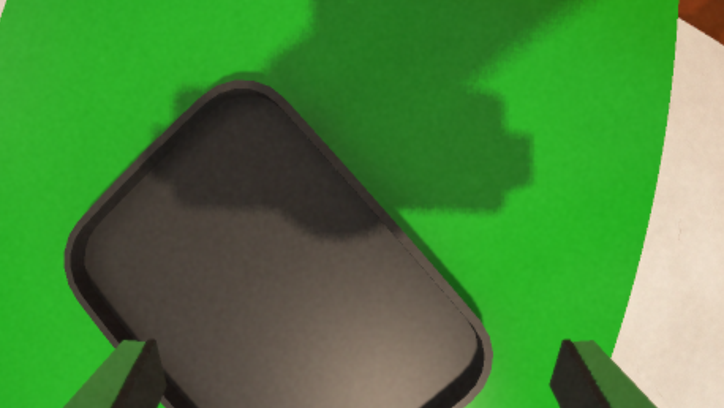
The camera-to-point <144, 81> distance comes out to 0.225 metres.
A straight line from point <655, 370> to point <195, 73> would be 0.280 metres long.
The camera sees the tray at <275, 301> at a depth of 0.221 metres.
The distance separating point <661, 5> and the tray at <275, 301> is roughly 0.253 metres.
